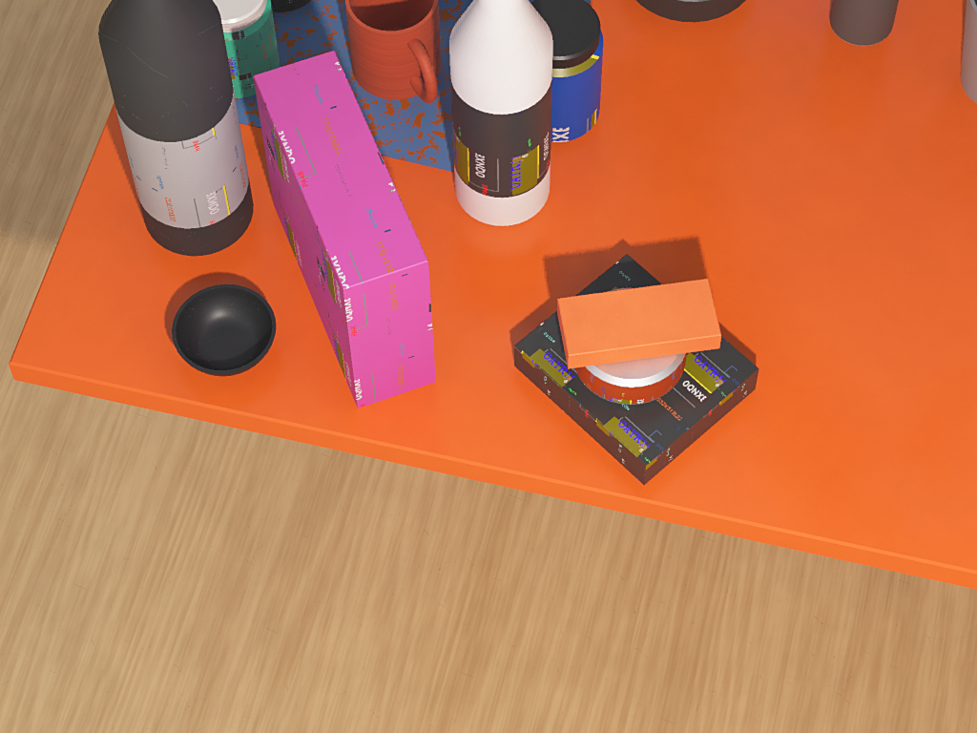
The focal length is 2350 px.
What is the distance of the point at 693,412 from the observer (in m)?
1.738

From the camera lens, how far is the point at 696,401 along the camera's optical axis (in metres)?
1.743

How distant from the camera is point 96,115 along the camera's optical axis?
2.701m

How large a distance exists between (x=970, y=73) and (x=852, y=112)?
99 millimetres

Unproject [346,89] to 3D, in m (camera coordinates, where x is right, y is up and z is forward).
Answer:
(-0.104, 0.203, 1.716)

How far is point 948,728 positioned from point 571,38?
887 millimetres

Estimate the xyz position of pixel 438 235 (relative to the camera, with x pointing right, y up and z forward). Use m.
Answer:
(-0.040, 0.104, 1.858)

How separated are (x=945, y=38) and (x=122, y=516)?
100.4 cm

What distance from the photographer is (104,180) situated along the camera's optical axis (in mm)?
1887

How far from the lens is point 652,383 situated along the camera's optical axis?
1715 mm

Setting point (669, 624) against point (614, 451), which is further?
point (669, 624)

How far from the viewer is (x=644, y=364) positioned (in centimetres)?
171.9

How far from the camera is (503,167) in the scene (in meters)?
1.789

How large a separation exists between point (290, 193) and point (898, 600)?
93.5cm

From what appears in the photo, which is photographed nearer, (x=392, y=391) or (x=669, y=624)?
(x=392, y=391)

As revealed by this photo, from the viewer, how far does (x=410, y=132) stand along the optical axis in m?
1.906

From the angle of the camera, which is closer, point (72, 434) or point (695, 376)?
point (695, 376)
